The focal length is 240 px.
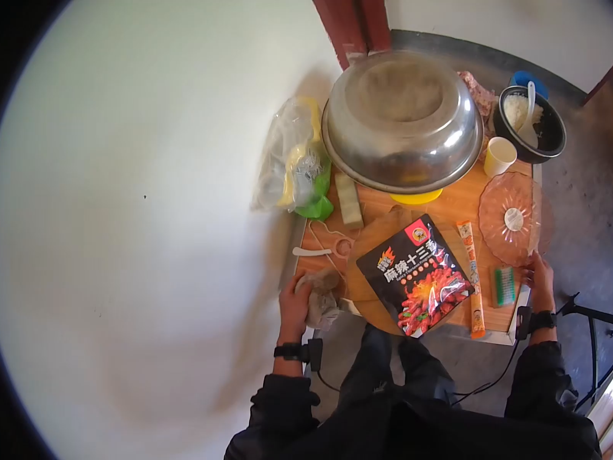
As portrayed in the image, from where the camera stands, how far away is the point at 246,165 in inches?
16.98

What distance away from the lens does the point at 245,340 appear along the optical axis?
51.7cm

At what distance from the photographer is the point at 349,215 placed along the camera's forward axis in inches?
21.42

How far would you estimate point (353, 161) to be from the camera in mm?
449

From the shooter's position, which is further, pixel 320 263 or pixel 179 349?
pixel 320 263

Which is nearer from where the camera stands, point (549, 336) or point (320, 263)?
point (549, 336)

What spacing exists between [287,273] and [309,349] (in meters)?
0.27

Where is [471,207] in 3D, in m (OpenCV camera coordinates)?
(0.397, -0.059, 0.467)

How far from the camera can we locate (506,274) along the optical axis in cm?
39.5

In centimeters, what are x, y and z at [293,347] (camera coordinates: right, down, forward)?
(-3.1, 22.4, 41.5)

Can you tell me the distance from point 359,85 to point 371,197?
287 mm

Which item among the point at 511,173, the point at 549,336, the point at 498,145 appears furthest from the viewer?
the point at 511,173

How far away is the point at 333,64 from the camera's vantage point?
1.981 feet

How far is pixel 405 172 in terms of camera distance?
0.41 m

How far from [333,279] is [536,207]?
581 mm

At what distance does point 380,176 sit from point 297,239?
0.993 ft

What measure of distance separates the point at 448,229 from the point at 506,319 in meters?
0.35

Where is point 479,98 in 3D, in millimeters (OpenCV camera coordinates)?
(414, -341, 400)

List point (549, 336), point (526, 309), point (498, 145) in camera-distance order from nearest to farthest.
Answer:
1. point (549, 336)
2. point (526, 309)
3. point (498, 145)

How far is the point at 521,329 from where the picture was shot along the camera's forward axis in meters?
0.29

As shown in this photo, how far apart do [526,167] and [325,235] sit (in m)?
0.60

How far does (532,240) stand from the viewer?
0.40m
